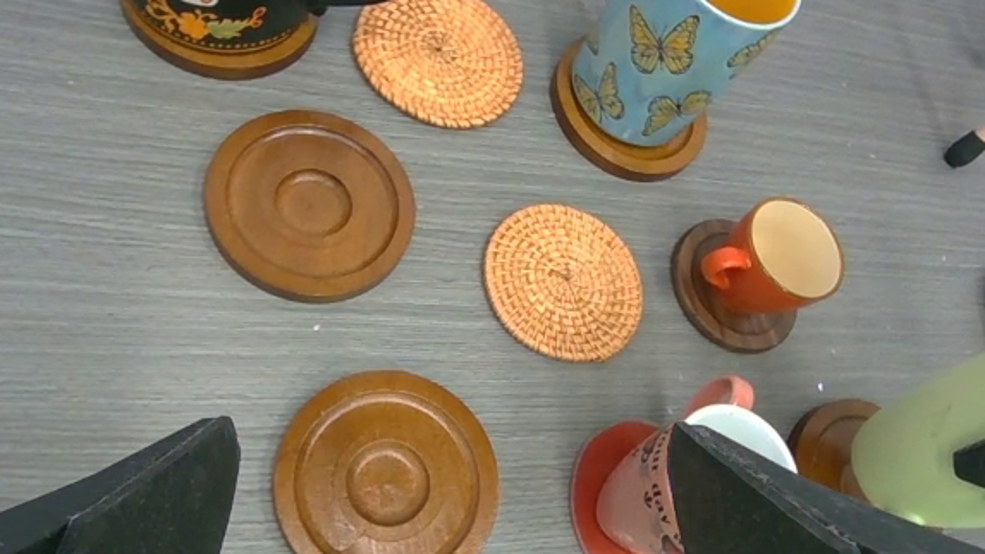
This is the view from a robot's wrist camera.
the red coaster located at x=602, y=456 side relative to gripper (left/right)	Right
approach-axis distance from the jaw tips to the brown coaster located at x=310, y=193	23.2 cm
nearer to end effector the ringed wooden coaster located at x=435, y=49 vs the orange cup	The orange cup
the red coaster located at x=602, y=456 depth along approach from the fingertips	12.7 cm
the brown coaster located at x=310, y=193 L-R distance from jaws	Left: 7.8 cm
